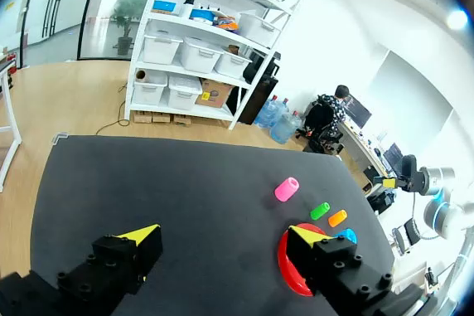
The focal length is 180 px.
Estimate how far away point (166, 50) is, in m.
1.044
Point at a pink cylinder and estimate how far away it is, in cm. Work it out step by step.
Location: (285, 188)
Edge pixels: (276, 199), (296, 179)
Apparent span = sqrt((296 - 276)^2 + (199 - 179)^2) = 28 px
Real span ≈ 6.7 cm
Depth = focal length * real span / apparent span = 180 * 6.7 / 28 = 43.1 cm
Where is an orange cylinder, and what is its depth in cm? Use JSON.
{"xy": [337, 218], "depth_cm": 41.0}
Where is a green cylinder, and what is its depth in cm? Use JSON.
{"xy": [320, 209], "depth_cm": 40.0}
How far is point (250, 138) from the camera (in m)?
1.994
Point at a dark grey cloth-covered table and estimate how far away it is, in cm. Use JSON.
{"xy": [166, 193], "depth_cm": 29.5}
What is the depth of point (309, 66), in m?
2.017
